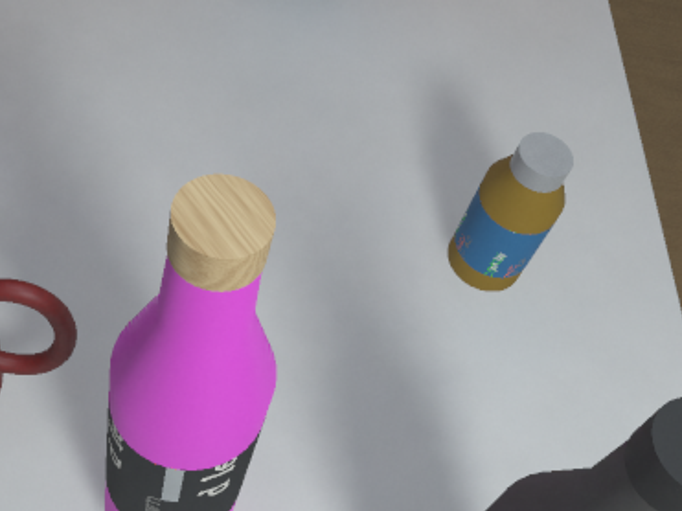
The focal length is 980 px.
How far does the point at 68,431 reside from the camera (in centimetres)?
47.4

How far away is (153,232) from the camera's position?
1.803ft

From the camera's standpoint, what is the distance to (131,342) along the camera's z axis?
0.33 metres

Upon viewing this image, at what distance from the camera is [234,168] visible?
58.8 cm

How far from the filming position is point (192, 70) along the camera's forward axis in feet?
2.05

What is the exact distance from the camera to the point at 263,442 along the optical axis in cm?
49.2
